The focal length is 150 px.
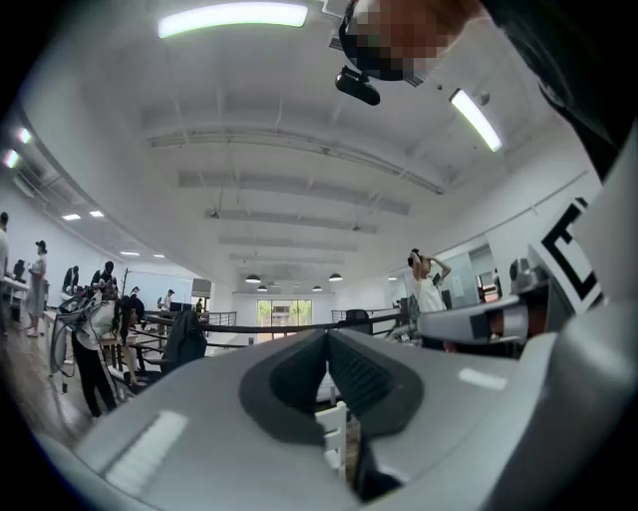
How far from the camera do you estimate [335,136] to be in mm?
1753

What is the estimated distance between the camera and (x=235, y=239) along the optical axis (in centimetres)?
454.3

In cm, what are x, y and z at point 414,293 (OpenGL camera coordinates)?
(110.5, -45.8, -161.0)

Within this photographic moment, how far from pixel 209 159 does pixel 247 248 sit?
11.154ft

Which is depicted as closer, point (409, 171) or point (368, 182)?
point (409, 171)

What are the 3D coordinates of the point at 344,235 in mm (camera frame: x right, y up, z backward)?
(739, 681, -4867)

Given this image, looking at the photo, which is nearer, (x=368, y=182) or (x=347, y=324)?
(x=347, y=324)

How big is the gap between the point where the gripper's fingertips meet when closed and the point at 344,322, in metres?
1.771

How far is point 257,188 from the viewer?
8.852 feet

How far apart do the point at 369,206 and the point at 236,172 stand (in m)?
2.915

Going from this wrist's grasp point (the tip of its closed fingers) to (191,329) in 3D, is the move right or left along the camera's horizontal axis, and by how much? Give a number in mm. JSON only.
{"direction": "left", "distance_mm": 1278}

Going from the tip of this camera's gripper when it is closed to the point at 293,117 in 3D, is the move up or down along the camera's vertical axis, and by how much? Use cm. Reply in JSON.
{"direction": "up", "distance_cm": 180.7}

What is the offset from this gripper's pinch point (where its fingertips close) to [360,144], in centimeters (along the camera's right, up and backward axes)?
(55.4, 168.7, -176.0)

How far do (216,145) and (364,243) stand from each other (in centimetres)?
511.6

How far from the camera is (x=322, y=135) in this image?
1710 millimetres

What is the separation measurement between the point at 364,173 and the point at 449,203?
209.4 centimetres

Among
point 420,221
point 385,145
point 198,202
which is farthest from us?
point 420,221

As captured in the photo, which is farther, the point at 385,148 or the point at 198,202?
the point at 198,202

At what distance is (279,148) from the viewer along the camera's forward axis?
6.672ft

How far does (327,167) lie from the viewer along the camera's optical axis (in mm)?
2508

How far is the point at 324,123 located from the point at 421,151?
5.289ft

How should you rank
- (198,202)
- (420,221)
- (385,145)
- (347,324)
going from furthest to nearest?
(420,221), (198,202), (385,145), (347,324)

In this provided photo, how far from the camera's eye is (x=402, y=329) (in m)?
1.584

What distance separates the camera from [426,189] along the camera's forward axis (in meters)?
2.936

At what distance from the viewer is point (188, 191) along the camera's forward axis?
94.98 inches

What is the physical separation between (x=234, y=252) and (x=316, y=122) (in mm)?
5037

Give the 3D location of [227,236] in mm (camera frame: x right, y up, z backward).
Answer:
(-3116, 655, -4490)
